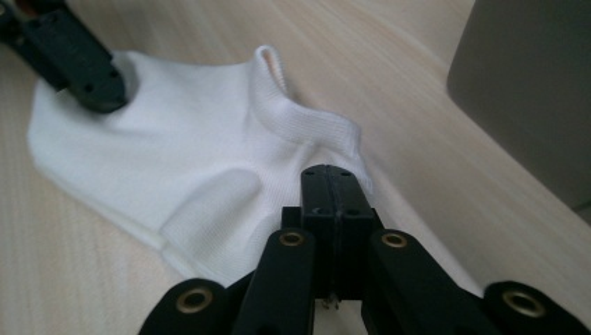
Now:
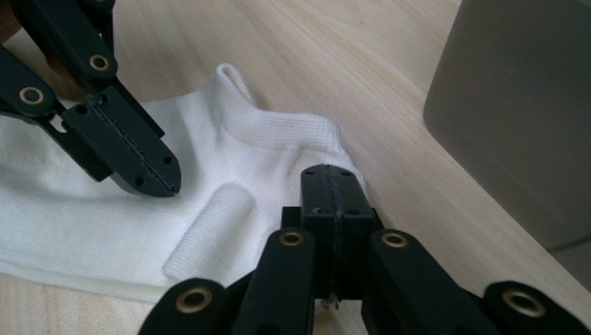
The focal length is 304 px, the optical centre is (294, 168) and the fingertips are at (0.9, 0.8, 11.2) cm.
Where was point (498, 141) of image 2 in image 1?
[523, 103]
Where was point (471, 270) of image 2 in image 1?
[497, 229]
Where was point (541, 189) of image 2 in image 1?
[568, 147]
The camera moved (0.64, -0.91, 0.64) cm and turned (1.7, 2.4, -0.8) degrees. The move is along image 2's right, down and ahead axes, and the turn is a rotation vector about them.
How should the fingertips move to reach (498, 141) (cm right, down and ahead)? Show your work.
Match in image 1: (523, 103)
Lens distortion: small
Corrected for the turn = (523, 103) rotated by (-1.7, -2.4, 0.8) degrees = (503, 117)
Disparity in y = 117 − 141 = -24 px
Pixels from centre = 117 − 168 = -51 px
Depth = (focal length × move down − pixels from centre × move ahead) / disparity = (304 × (-0.91) − (-51) × 0.64) / (-24) = (-276.64 − (-32.64)) / (-24) = -244 / (-24) = 10.2 cm
Right of the camera = (x − centre x) × depth / focal length = (498 − 294) × 10.2 / 304 = 6.8 cm
Down from the camera = (y − centre y) × depth / focal length = (141 − 168) × 10.2 / 304 = -0.9 cm
Offset = (right, down, depth) − fingertips = (6.8, -0.9, 10.2) − (0.9, 0.8, 11.2) = (5.9, -1.7, -1.0) cm
Between the fingers? no
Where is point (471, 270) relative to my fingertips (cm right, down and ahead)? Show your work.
Match in image 1: (497, 229)
Lens distortion: small
Corrected for the turn = (497, 229) rotated by (-1.7, -2.4, 0.8) degrees = (479, 239)
Disparity in y = 239 − 270 = -31 px
Pixels from centre = 239 − 168 = 71 px
Depth = (focal length × move down − pixels from centre × move ahead) / disparity = (304 × (-0.91) − 71 × 0.64) / (-31) = (-276.64 − 45.44) / (-31) = -322.08 / (-31) = 10.4 cm
Right of the camera = (x − centre x) × depth / focal length = (471 − 294) × 10.4 / 304 = 6.1 cm
Down from the camera = (y − centre y) × depth / focal length = (270 − 168) × 10.4 / 304 = 3.5 cm
Offset = (right, down, depth) − fingertips = (6.1, 3.5, 10.4) − (0.9, 0.8, 11.2) = (5.2, 2.7, -0.8) cm
Between the fingers? no
